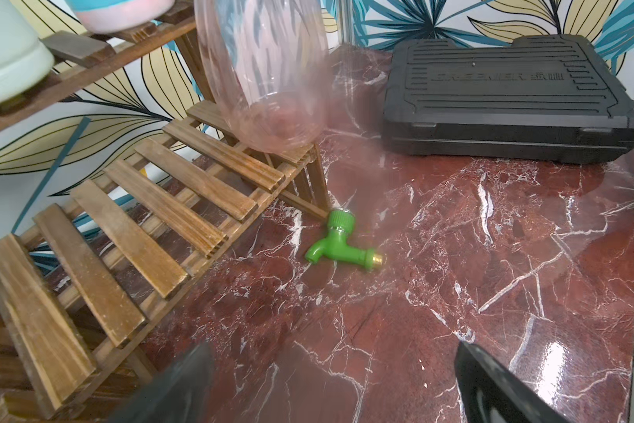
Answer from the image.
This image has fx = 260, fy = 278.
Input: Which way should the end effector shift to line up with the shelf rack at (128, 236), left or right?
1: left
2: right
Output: 1: left
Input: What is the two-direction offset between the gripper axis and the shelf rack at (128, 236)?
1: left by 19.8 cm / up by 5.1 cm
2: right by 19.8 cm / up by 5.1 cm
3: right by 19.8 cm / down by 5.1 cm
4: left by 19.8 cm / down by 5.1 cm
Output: 4: left by 19.8 cm / down by 5.1 cm
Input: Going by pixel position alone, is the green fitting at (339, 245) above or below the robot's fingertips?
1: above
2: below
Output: 1: above
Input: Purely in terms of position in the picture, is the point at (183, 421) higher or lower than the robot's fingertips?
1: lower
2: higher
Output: 1: lower
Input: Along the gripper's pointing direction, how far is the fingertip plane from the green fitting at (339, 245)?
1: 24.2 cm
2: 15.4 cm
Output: 1: 24.2 cm
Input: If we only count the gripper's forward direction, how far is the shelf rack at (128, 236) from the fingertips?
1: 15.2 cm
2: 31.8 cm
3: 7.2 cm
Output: 1: 15.2 cm
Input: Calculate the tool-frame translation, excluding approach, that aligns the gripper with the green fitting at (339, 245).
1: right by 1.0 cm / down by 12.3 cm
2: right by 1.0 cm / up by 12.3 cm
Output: 1: right by 1.0 cm / down by 12.3 cm
